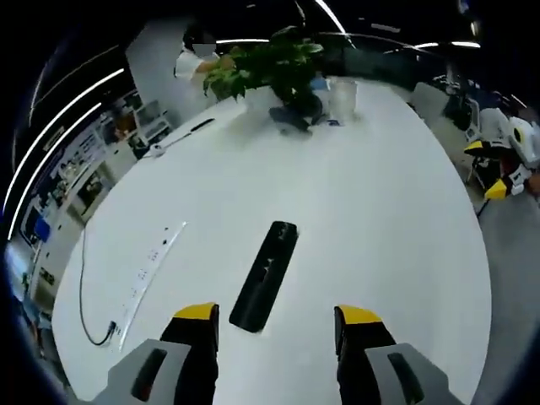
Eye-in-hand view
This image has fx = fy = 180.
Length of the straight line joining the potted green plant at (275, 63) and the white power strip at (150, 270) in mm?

Roughly 582mm

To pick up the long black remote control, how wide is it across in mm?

Roughly 42mm

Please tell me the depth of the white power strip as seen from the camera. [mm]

Roughly 248mm

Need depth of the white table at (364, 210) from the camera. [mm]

Roughly 262mm

